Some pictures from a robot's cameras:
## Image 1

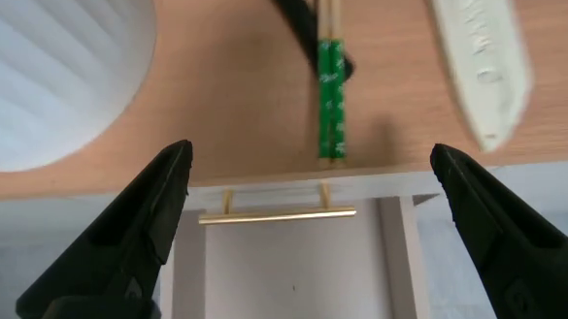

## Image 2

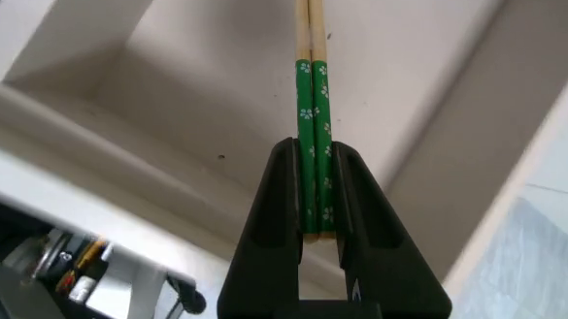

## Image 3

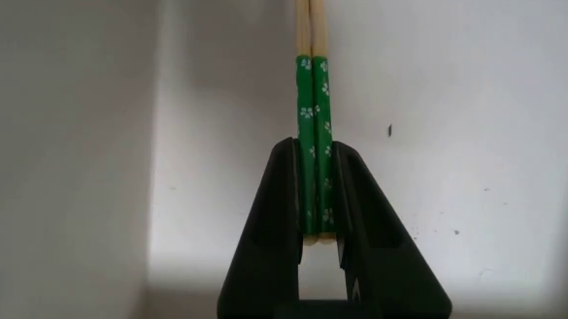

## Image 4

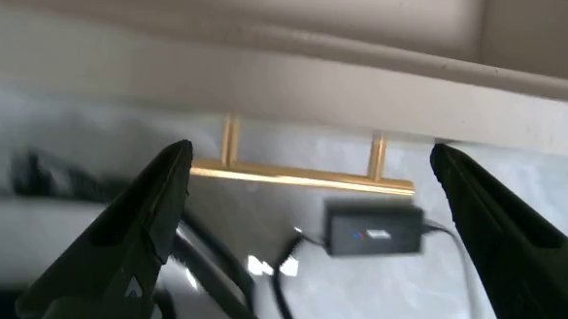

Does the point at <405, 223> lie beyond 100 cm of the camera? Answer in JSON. {"estimate": false}
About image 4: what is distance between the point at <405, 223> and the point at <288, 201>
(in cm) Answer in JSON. {"estimate_cm": 27.2}
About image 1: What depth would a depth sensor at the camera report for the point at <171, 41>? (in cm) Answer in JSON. {"estimate_cm": 22.7}
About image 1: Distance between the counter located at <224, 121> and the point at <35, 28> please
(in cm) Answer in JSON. {"estimate_cm": 10.2}
